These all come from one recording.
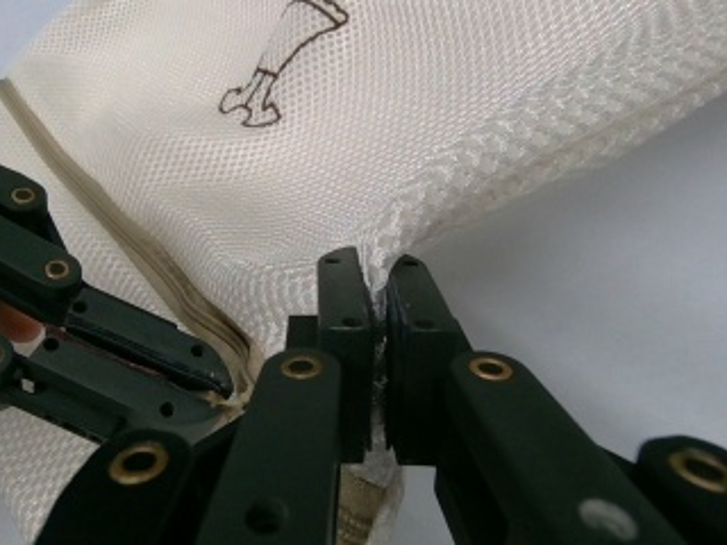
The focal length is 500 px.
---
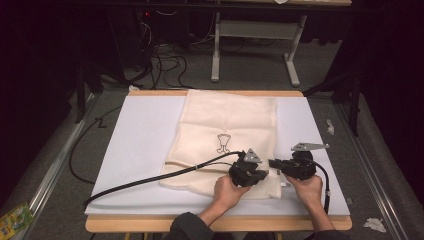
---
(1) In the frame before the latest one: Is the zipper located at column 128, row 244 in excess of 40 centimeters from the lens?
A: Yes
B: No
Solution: B
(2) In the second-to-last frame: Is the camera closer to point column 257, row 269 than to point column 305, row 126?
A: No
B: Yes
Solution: B
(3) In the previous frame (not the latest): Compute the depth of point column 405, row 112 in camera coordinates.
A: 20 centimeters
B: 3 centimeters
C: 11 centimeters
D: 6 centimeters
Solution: A
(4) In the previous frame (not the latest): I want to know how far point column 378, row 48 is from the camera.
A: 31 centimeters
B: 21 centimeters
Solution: B
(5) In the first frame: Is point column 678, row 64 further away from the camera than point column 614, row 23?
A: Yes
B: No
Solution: B
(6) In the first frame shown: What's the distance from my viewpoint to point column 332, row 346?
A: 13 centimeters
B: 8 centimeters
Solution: B
